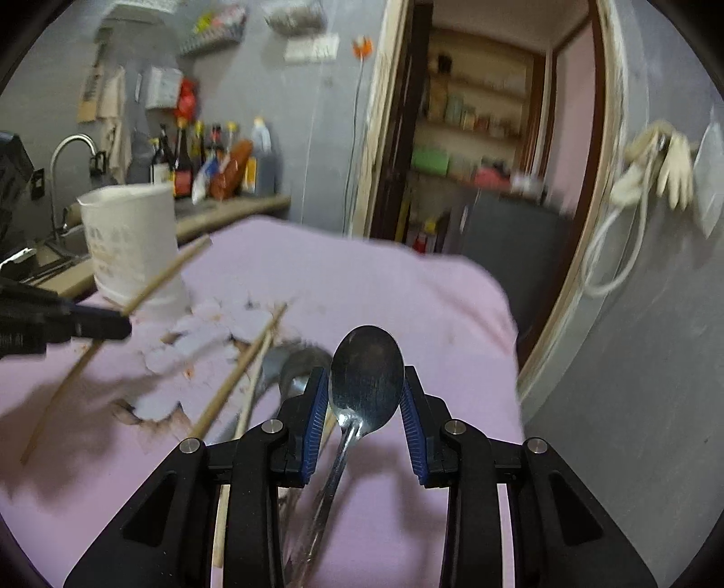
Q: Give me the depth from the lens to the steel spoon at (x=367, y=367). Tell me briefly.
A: It's 10.6 cm away.
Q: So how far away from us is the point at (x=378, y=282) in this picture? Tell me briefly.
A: About 35.3 cm from the camera.
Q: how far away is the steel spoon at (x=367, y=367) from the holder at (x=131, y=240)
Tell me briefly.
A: Just about 23.8 cm.
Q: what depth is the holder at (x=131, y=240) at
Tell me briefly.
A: It's about 18.5 cm away.
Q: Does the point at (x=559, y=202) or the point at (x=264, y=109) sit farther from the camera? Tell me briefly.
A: It would be the point at (x=559, y=202).
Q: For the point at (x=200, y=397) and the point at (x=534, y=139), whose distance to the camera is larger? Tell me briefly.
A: That's the point at (x=534, y=139).
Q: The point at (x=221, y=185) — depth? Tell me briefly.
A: Close to 67.2 cm.
